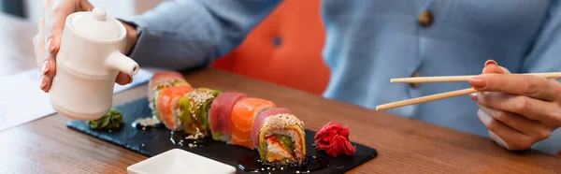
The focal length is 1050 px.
- What's the depth of the sushi roll at (280, 137) in this frame in centimetres? Just the number.
= 99.0
- Find the distance between the spot at pixel (340, 143) and the camera. Give it in centimetres. Just the number.
= 101.5
- What's the range from the camera to the red ginger garnish at (334, 139) in centimetres? Just the number.
= 101.4
- The teapot lid at (96, 24) is how far from the sushi roll with avocado at (196, 110) in centimetres? Just the number.
= 14.8
- Range to the white ceramic teapot at (89, 65) in centimetres? Just the number.
= 95.9
- What's the distance from my viewpoint to the teapot lid in centimetres? Just the number.
= 95.7
- Is the wooden chopstick at (425, 98) nearer the camera than the spot at pixel (391, 70), or is it the reverse?
= wooden chopstick at (425, 98)
- What distance is the sushi roll with avocado at (196, 110) from the camera at in centimetres? Just the number.
= 104.7
